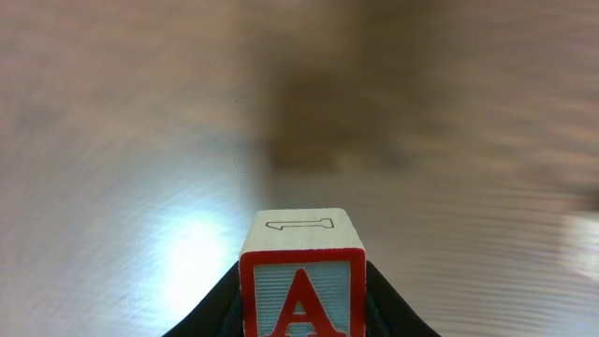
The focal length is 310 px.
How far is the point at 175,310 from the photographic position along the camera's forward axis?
5.69 inches

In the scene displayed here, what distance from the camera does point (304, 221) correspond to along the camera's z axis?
85 mm

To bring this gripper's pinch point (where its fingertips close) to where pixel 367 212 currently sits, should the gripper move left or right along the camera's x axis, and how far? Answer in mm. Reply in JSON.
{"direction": "right", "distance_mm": 32}

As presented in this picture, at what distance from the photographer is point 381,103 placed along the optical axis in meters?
0.138

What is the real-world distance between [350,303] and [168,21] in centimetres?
12.7

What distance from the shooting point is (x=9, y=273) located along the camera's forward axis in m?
0.136

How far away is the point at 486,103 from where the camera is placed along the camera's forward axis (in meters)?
0.141

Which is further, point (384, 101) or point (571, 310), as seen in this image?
point (571, 310)

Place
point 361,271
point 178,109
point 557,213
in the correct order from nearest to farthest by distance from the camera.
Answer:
point 361,271 < point 178,109 < point 557,213

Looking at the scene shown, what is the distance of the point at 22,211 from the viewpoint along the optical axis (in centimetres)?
13.2

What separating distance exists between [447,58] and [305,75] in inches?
2.57

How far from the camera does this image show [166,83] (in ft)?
0.424

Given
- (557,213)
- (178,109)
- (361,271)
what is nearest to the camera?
(361,271)

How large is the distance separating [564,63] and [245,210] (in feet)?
0.539

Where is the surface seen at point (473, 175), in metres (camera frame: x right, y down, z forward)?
(0.083, 0.003, 0.146)

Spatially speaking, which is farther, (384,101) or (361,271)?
(384,101)

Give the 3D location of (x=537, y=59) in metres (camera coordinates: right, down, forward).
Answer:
(0.110, -0.051, 0.140)

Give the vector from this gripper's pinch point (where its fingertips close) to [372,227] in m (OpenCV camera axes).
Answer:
(0.035, -0.006, 0.051)

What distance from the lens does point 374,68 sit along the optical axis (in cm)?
13.5

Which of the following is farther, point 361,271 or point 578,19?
point 578,19

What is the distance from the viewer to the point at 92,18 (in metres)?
0.123

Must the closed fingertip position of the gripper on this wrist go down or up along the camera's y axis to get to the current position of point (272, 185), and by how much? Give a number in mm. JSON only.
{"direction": "up", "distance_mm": 26}

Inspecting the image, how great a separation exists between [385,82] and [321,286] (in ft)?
0.327

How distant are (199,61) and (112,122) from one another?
0.046 metres

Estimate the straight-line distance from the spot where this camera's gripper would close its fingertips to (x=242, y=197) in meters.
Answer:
0.055

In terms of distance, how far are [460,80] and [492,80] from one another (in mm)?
16

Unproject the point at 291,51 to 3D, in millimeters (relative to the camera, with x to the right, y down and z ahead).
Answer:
(-4, -51, 131)
